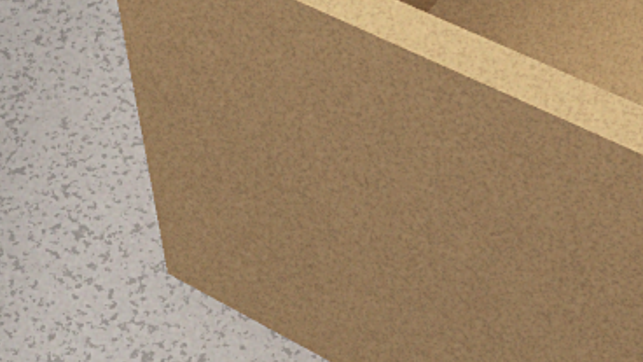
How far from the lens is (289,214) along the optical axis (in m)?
0.399

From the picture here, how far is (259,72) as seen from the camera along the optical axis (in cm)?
36.7

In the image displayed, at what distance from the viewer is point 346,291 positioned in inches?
16.05

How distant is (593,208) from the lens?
0.335m
